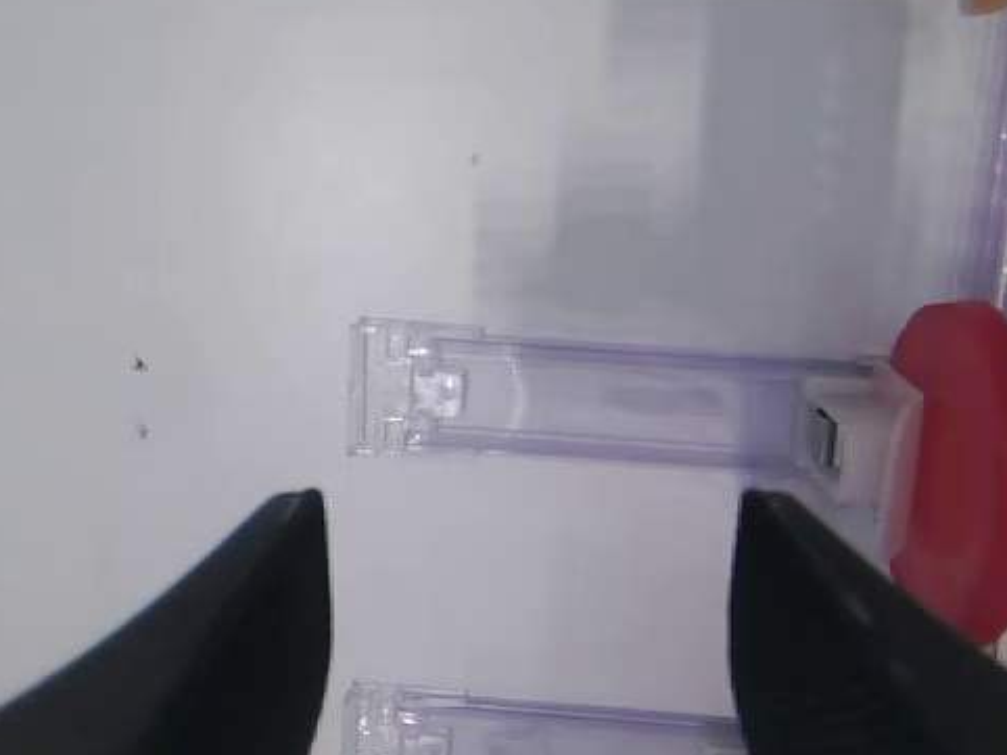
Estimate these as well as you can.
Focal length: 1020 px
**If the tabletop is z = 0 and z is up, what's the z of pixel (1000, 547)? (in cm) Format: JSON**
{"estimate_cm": 7.7}

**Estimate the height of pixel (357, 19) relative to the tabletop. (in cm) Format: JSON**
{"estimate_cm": 0.0}

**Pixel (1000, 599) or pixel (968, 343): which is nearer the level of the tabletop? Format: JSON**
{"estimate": "pixel (968, 343)"}

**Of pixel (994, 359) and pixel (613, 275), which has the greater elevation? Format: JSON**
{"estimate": "pixel (994, 359)"}

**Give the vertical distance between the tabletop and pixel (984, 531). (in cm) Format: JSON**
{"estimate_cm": 7.5}

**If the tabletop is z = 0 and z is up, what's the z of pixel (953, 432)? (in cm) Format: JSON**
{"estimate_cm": 5.7}

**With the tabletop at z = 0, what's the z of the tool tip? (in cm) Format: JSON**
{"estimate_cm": 16.6}

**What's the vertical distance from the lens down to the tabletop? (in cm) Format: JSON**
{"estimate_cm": 27.9}

